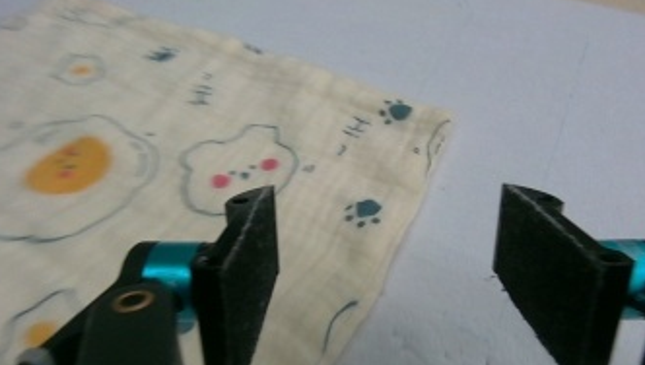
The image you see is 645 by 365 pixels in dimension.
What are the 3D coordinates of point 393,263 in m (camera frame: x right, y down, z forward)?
(0.027, 0.031, 0.161)

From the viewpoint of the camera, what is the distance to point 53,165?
0.20m

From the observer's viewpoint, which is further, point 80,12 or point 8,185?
point 80,12

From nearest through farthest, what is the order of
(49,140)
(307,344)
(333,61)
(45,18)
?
(307,344) < (49,140) < (333,61) < (45,18)

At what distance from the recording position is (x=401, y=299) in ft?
0.49

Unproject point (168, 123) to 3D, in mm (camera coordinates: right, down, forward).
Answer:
(-78, -30, 219)

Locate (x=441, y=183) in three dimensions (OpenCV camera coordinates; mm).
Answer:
(53, 1, 184)

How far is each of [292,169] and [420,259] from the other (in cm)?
7.1

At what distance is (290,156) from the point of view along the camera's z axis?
200 mm

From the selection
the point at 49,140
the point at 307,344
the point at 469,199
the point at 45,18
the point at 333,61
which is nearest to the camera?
the point at 307,344

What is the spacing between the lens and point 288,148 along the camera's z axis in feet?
0.67

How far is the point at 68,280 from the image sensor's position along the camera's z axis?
16.4 cm

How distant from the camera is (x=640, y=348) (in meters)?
0.13

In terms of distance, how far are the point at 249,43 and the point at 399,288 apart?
180 mm

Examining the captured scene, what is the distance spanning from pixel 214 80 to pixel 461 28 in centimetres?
15.4

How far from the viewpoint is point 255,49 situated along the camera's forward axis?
258mm

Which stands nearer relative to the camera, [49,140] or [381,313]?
[381,313]

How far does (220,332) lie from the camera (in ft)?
0.24

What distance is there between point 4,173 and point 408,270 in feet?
0.62

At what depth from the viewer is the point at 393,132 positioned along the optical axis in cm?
20.7

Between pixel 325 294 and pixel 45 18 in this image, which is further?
pixel 45 18

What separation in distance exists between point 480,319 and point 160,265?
113 millimetres

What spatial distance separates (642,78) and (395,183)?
160 mm
